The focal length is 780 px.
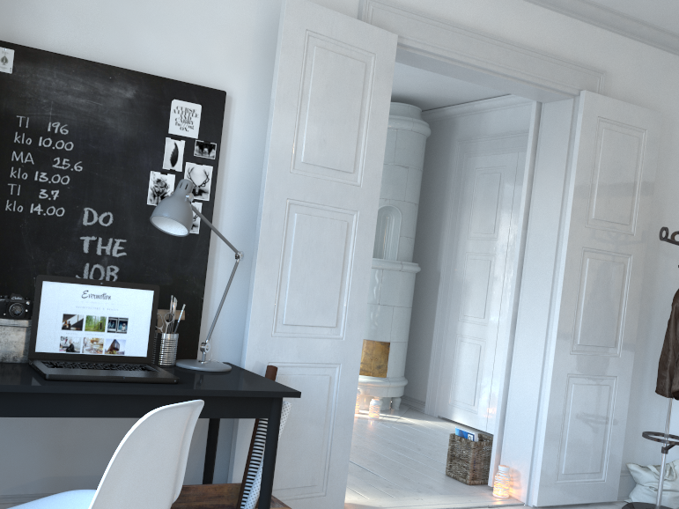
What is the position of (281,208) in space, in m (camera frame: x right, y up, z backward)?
(-0.25, 0.20, -3.38)

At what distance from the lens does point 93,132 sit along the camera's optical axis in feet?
9.99

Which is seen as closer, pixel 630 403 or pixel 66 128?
pixel 66 128

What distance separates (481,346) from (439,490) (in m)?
2.25

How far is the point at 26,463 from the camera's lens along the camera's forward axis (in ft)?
9.87

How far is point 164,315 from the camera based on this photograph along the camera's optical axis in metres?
3.06

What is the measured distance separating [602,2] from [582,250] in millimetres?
1359

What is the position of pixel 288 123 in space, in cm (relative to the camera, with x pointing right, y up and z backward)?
(-22, 56, -337)

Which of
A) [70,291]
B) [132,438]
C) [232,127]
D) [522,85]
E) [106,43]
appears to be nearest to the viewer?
[132,438]

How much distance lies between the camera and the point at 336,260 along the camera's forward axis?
11.8ft

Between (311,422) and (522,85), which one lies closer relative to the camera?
(311,422)

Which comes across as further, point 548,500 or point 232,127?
point 548,500

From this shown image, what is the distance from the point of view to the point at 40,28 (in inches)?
117

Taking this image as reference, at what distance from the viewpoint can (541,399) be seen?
447cm

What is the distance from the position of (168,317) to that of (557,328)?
231 cm

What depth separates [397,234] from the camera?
6956 mm

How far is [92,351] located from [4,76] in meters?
1.08

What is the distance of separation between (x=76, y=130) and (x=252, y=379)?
46.6 inches

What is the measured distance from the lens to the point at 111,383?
246cm

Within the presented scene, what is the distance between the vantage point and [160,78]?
3181 millimetres

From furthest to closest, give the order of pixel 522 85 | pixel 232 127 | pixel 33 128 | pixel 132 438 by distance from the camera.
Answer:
pixel 522 85 > pixel 232 127 > pixel 33 128 > pixel 132 438

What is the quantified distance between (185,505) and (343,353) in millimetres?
1023

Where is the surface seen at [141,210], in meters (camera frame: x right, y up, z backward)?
(-0.81, 0.18, -3.16)
